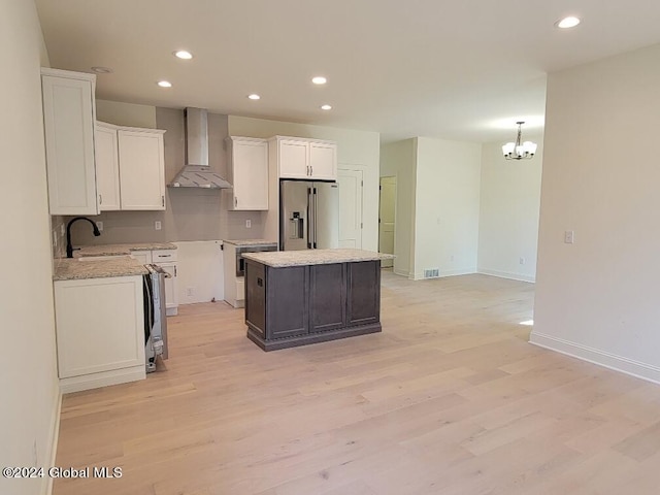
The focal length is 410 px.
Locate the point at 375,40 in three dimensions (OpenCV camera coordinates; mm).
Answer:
(368, -1657, 3324)

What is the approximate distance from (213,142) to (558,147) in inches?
171

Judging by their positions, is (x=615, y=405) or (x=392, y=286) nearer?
(x=615, y=405)

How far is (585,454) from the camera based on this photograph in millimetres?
2389

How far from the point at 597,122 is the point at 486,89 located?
51.5 inches

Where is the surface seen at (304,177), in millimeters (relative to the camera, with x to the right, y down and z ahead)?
(-369, -1016, 6055)

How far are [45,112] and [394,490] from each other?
3.35 m

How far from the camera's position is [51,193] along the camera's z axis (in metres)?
3.02

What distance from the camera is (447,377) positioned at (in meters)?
3.45

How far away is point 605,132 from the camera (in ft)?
11.9

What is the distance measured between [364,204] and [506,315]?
10.0ft

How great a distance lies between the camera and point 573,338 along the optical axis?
3961 millimetres

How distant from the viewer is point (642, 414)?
286cm

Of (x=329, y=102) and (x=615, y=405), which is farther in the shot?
(x=329, y=102)

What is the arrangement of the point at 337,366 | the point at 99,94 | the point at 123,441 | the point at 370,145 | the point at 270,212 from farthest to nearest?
the point at 370,145, the point at 270,212, the point at 99,94, the point at 337,366, the point at 123,441

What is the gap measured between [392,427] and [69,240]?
3.97 m

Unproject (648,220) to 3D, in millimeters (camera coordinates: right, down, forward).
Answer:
(2600, -223, 3391)

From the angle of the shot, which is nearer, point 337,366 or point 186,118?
point 337,366

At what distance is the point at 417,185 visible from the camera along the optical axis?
789 centimetres

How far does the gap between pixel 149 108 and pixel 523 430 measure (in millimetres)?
5469

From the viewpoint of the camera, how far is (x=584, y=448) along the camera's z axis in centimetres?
245

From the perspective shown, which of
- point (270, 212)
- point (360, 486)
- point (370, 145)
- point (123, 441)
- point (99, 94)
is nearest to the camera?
point (360, 486)

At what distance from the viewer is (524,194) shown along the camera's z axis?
25.6ft
